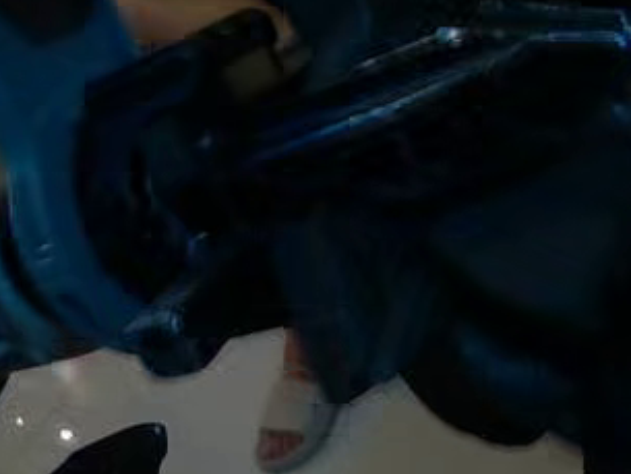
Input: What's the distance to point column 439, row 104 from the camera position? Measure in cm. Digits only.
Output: 13.6
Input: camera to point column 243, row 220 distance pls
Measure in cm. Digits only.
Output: 15.3
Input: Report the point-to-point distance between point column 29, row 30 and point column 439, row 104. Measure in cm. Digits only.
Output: 7.1
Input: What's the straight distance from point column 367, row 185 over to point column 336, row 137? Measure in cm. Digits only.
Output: 1.1
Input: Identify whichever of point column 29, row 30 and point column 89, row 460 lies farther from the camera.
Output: point column 29, row 30
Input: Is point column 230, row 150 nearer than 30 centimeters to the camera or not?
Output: yes
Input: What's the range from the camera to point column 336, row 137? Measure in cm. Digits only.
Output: 13.9
